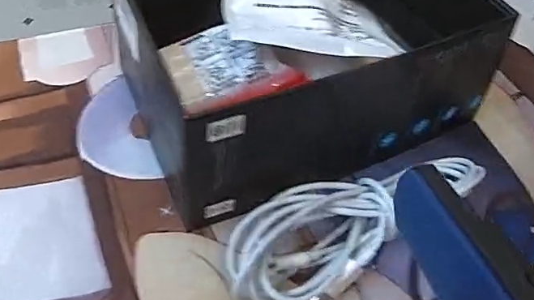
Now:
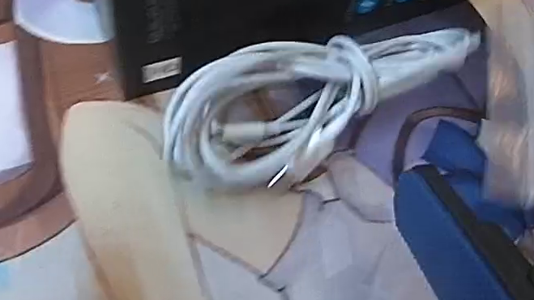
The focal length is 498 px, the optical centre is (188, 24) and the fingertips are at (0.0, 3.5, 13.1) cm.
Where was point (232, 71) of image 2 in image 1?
[283, 216]
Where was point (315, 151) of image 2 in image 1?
[349, 276]
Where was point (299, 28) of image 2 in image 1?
[331, 165]
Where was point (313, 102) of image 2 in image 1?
[345, 231]
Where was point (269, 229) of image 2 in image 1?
out of view
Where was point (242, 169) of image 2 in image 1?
[291, 291]
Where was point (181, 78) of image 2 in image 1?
[236, 214]
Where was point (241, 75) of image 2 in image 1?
[290, 219]
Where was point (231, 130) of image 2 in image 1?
[282, 261]
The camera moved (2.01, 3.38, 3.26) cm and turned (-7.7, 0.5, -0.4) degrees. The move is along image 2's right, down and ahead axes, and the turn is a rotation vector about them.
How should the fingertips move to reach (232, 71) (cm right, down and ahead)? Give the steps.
In image 1: (283, 216)
Lens distortion: too large to triangulate
Depth ≈ 15.4 cm
Right of the camera = (x − centre x) × depth ÷ focal length = (232 − 188) × 15.4 ÷ 498 = 1.4 cm
Down from the camera = (y − centre y) × depth ÷ focal length = (71 − 24) × 15.4 ÷ 498 = 1.5 cm
Offset = (right, down, depth) − fingertips = (1.4, 1.5, 15.4) − (0.0, 3.5, 13.1) = (1.4, -2.0, 2.3) cm
Between the fingers? no
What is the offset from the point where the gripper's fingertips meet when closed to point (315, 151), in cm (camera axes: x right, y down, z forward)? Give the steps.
In image 1: (349, 276)
Lens distortion: too large to triangulate
Depth ≈ 14.7 cm
Right of the camera ≈ 3.9 cm
Down from the camera ≈ 3.9 cm
Offset = (right, down, depth) − fingertips = (3.9, 3.9, 14.7) − (0.0, 3.5, 13.1) = (3.9, 0.4, 1.6) cm
Between the fingers? maybe
